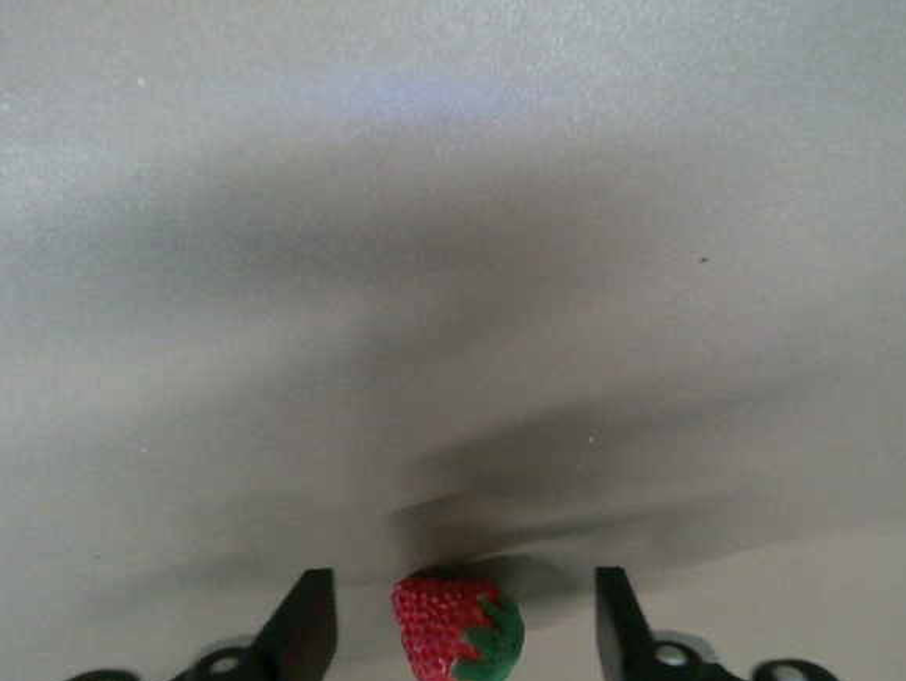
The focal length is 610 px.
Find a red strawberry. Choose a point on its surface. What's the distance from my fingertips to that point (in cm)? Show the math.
Where the fingertips would meet: at (465, 587), depth ≈ 16.4 cm
Red strawberry: at (461, 626), depth ≈ 15.8 cm
Ahead = object depth - fingertip depth = 15.8 - 16.4 = -0.6 cm
Right of the fingertips ≈ -0.1 cm
Down from the fingertips ≈ 0.8 cm
Distance = sqrt(ahead^2 + right^2 + down^2) = sqrt((-0.6)^2 + (-0.1)^2 + 0.8^2) = 1.0 cm
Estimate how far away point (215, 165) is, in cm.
12.8
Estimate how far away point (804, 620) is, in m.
0.183
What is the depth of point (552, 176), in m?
0.129
